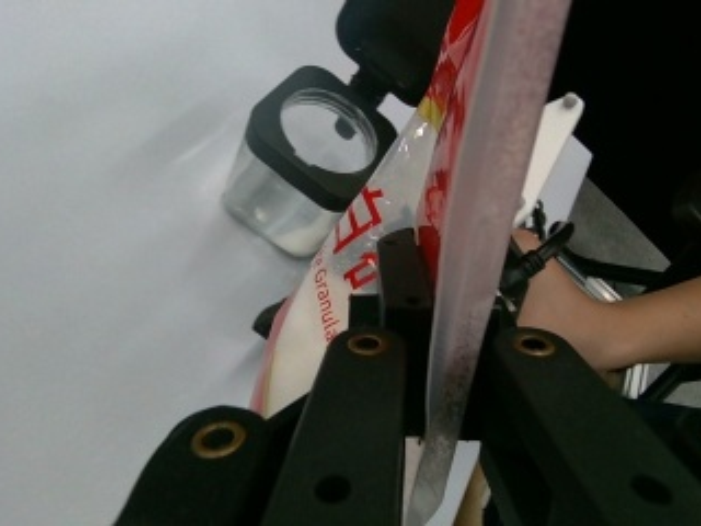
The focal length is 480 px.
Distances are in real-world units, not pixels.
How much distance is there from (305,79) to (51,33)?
173mm

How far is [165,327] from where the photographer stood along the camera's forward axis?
0.874 ft

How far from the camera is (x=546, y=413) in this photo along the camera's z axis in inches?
2.32

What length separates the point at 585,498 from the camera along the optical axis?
0.05 meters

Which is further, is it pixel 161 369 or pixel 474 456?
pixel 474 456

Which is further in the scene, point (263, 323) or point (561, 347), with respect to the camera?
point (263, 323)

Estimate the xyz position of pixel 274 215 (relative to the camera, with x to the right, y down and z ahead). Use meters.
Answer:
(-0.044, -0.028, 0.282)

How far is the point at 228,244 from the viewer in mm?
300

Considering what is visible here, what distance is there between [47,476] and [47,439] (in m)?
0.02

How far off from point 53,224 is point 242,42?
0.20 meters

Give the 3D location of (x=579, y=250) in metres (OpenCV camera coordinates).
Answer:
(0.743, -0.039, 1.506)

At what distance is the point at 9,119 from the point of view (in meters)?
0.28

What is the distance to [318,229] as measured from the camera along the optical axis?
28.0cm

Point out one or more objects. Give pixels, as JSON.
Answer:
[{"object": "red-and-clear plastic sugar pouch", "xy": [391, 220]}]

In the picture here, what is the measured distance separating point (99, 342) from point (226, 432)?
221 mm

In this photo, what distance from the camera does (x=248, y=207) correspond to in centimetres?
29.0

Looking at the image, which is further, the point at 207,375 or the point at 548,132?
the point at 207,375

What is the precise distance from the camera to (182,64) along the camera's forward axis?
1.112ft
